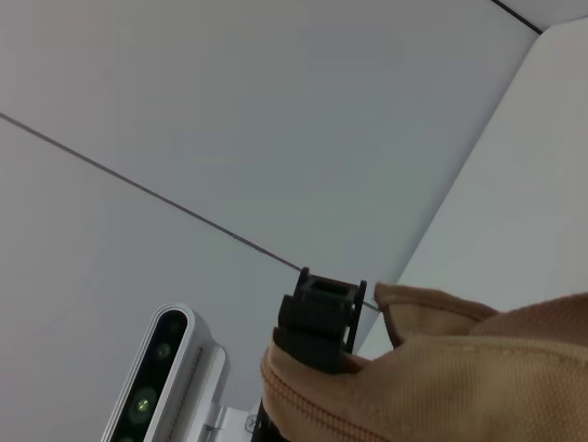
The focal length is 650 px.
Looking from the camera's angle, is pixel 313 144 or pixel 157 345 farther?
pixel 313 144

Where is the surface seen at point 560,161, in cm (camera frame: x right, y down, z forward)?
(25.3, -5.6, 61.8)

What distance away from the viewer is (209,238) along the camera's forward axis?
785mm

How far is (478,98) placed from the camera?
32.15 inches

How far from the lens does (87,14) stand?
724 mm

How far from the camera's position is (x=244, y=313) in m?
0.807

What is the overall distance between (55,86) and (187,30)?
156 mm

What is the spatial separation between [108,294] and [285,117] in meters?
0.292

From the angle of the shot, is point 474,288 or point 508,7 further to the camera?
point 508,7

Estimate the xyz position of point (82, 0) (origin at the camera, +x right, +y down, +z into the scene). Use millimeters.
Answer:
(-227, -238, 721)

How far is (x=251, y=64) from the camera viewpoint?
30.00 inches

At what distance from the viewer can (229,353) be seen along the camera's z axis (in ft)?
2.663

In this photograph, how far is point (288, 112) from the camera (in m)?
0.778

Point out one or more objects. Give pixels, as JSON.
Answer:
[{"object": "zipper", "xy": [324, 416]}]

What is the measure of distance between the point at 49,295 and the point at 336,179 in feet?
1.178

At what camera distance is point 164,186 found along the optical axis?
0.767 metres

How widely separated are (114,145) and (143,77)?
8.3cm

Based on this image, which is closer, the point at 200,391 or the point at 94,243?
the point at 200,391
